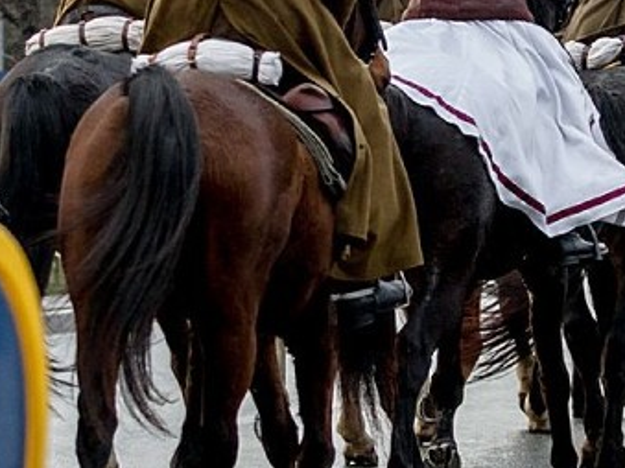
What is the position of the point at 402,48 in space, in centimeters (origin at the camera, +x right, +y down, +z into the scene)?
(34, -69, 985)

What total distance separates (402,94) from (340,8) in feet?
3.22

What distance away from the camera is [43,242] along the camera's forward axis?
8823 mm

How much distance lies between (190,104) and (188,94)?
199mm

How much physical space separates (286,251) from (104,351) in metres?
0.90

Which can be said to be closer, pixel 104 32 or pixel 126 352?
pixel 126 352

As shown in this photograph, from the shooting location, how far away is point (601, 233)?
10.7 meters

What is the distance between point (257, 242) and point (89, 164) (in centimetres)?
54

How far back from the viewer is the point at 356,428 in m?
11.4

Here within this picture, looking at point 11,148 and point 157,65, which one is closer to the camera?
point 157,65

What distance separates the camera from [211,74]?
7.95m

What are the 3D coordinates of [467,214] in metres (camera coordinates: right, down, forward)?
(0.56, -0.07, 9.54)

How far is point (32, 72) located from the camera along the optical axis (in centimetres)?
1000

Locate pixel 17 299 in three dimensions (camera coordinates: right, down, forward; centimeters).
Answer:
(-40, 9, 362)

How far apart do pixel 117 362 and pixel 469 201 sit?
2477 millimetres

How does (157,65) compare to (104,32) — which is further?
(104,32)

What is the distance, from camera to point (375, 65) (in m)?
9.05

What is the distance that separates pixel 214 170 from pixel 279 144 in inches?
14.2

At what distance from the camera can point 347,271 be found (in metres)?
8.51

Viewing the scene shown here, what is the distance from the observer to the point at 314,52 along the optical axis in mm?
8399

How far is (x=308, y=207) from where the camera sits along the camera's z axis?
8.05 meters
